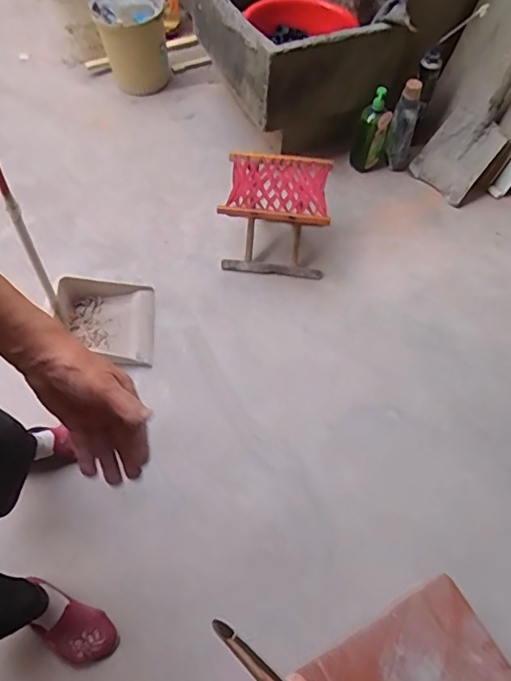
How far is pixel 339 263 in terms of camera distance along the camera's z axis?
1430 mm

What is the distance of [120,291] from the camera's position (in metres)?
1.387

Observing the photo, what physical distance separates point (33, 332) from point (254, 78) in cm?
113.1

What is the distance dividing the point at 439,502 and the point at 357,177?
0.981 metres

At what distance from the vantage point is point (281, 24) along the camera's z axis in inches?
56.45

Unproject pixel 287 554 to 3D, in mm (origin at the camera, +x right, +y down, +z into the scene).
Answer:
(70, 461, 1091)

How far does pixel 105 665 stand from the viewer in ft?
3.195

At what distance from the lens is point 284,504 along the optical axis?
3.751 feet

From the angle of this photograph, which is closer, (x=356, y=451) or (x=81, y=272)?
(x=356, y=451)

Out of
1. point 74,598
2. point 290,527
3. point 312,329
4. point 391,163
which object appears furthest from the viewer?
point 391,163

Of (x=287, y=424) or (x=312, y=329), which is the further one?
(x=312, y=329)

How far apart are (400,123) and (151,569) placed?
1338mm

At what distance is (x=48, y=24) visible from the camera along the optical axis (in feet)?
5.785

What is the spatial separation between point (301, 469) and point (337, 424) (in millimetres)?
143

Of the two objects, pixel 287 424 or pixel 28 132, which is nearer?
pixel 287 424

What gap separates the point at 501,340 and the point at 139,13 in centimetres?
142.9

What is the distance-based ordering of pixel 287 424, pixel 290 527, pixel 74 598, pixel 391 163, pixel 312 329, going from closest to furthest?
pixel 74 598 < pixel 290 527 < pixel 287 424 < pixel 312 329 < pixel 391 163

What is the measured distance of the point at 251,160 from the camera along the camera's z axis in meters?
1.333

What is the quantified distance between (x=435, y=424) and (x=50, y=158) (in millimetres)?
1383

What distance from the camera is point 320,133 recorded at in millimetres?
1395

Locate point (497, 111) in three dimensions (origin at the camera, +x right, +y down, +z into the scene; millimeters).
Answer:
(674, -638, 1409)

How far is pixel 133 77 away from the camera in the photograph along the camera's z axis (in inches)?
64.09

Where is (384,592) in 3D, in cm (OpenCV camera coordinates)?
(26.5, 51.4, 103.5)
